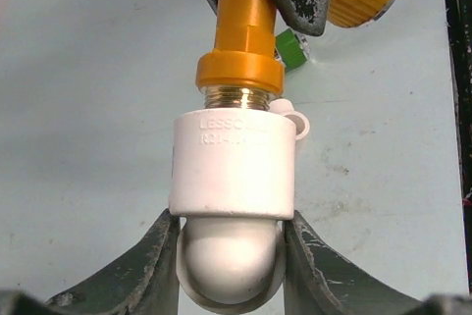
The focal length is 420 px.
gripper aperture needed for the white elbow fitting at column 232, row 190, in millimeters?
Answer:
34
